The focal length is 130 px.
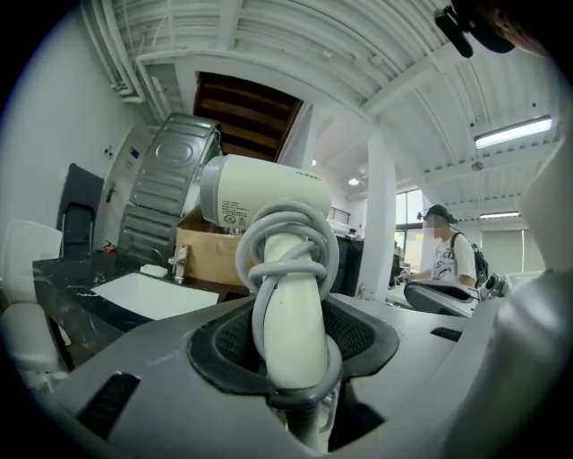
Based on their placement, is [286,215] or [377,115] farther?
[377,115]

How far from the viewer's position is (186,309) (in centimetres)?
35.4

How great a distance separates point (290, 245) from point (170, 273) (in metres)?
0.768

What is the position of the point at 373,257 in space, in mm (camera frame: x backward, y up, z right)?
(-1171, -279, 804)

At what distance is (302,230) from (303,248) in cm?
1.2

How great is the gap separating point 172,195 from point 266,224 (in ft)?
3.505

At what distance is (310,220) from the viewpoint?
3.39 inches

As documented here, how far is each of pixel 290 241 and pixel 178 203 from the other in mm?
1051

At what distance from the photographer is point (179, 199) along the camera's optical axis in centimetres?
77.7

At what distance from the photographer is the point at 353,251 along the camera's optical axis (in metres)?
1.514

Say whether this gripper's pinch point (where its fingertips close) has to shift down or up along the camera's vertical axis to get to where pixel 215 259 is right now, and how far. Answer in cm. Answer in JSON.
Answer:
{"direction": "down", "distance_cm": 10.3}

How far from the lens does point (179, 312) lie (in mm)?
324

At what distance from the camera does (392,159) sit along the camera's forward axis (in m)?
1.289

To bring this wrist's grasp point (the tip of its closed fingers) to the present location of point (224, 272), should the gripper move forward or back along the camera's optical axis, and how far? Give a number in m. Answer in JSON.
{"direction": "forward", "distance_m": 0.540}

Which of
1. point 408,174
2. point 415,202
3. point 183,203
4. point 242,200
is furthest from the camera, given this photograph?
point 415,202

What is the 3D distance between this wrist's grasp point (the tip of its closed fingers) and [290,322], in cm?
4.9

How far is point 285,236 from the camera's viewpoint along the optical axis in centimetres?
8.3

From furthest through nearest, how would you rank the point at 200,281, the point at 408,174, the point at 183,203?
the point at 408,174, the point at 183,203, the point at 200,281

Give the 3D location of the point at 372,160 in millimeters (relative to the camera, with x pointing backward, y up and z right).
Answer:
(-1373, 807, 985)

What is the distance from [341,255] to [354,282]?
0.373m

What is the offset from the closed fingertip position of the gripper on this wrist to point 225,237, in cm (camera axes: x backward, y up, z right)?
(-52.5, 1.1, -33.0)

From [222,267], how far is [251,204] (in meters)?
0.670

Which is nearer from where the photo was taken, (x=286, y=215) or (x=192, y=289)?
(x=286, y=215)

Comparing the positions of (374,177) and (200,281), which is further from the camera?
(374,177)

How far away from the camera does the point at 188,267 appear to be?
1.929 ft

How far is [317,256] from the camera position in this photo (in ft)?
0.288

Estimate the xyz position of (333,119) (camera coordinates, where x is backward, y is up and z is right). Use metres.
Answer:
(-1.317, 1.295, 0.515)
